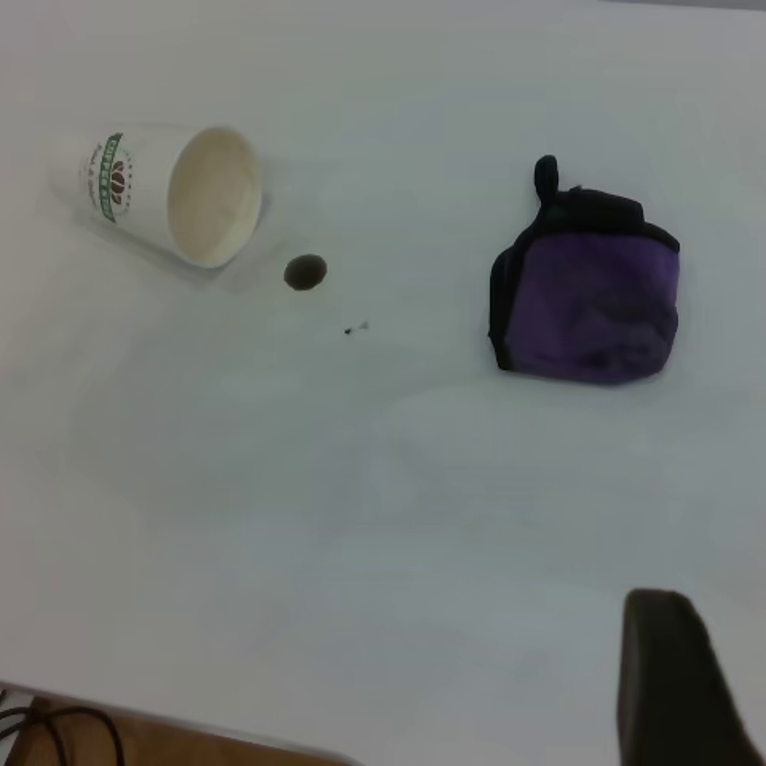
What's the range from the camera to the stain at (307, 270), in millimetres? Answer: 634 mm.
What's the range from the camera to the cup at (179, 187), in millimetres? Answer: 613 mm.
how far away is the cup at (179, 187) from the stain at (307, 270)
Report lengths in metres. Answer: 0.094 m.
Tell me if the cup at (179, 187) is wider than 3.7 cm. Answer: Yes.
